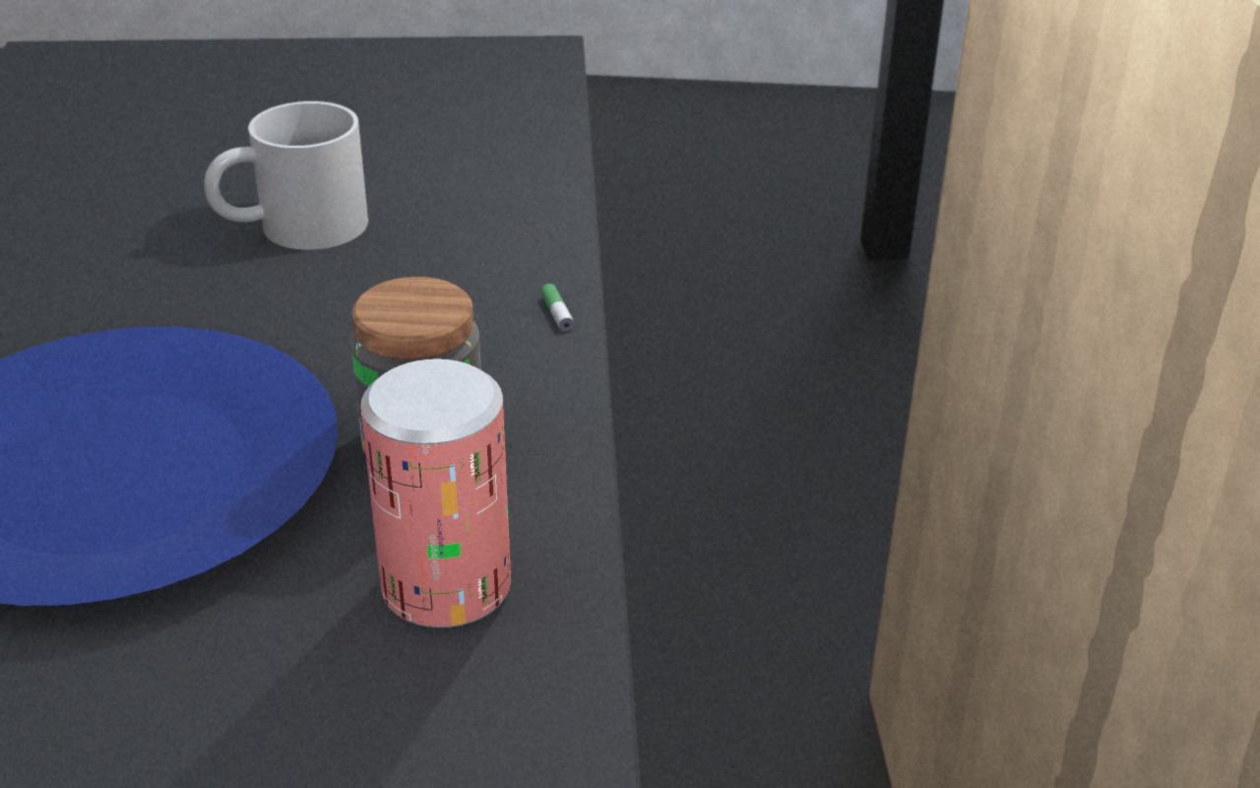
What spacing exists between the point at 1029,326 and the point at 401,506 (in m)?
0.698

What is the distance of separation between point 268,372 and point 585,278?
0.233 metres

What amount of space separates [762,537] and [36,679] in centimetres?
152.0

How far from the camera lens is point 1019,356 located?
127.3 centimetres

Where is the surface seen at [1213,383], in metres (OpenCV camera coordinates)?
(0.346, -0.006, 0.900)

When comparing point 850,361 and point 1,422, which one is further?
point 850,361

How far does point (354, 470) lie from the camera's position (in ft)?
2.813

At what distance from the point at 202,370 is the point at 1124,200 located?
61.8cm

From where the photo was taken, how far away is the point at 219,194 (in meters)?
1.039

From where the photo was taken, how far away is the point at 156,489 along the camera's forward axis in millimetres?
835

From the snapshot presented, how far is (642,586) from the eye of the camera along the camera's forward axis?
208.0 centimetres

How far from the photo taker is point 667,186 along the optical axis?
119.90 inches

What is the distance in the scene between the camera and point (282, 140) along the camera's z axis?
1081mm

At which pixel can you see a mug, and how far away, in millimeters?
[300, 177], 1028 millimeters

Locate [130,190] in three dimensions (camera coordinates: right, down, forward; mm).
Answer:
(-372, -151, 1129)

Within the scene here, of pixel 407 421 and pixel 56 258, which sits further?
pixel 56 258

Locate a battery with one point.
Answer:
(557, 307)

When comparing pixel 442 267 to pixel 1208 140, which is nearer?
pixel 1208 140

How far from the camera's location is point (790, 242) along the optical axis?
9.398ft
